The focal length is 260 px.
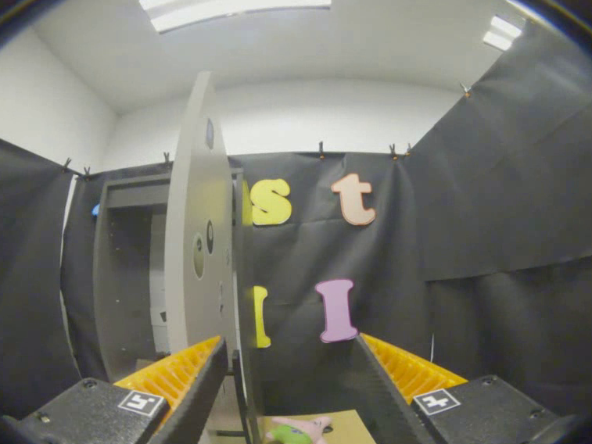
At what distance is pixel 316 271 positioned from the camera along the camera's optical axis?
1.048 m

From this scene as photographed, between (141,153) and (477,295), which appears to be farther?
(141,153)

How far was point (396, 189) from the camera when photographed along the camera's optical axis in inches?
48.11

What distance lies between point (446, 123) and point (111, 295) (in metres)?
1.413

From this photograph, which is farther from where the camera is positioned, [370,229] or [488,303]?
[370,229]

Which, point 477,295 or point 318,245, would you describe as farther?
point 318,245

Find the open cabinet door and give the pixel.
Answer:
(199, 268)

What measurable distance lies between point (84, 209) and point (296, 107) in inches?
58.91

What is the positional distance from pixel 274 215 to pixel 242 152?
0.562 metres

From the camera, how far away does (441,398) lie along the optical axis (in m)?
0.058

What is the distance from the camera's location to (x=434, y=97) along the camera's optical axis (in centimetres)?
168.4

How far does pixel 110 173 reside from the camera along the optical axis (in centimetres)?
114.5

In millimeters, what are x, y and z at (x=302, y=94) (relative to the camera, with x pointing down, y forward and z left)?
(-1072, 1653, -55)

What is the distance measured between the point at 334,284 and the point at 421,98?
1806 mm

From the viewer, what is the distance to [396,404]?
6.6 centimetres

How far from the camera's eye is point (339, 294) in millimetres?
1002

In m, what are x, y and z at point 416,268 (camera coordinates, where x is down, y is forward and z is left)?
(0.229, 1.054, -0.548)

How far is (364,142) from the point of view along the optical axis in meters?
1.416

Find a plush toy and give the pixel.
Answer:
(299, 434)
